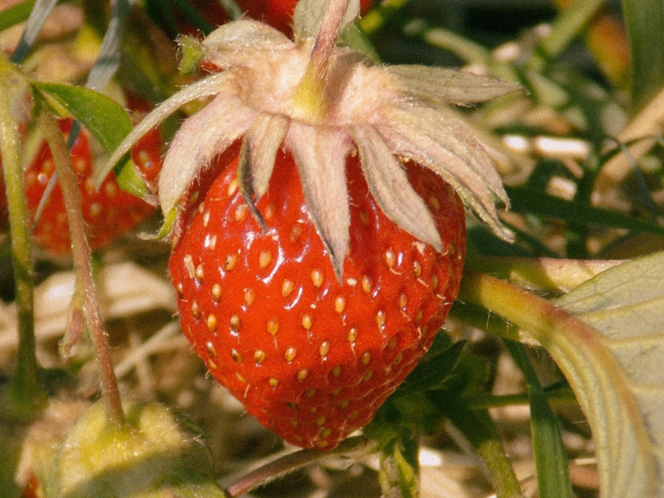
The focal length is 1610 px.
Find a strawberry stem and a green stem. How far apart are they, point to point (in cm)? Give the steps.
Strawberry stem: pixel (82, 263), depth ≈ 16.9 cm
Green stem: pixel (18, 214), depth ≈ 17.7 cm
Offset across the image ≈ 1.0 cm
Depth offset = 17.7 − 16.9 = 0.8 cm
Straight-line distance = √(offset across the image² + depth offset²) = √(1.0² + 0.8²) = 1.3 cm
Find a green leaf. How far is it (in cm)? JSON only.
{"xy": [553, 490], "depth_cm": 17.3}
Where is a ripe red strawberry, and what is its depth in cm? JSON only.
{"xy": [317, 218], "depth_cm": 15.4}
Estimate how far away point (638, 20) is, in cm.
21.2
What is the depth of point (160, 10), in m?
0.22
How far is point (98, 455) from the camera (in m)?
0.17
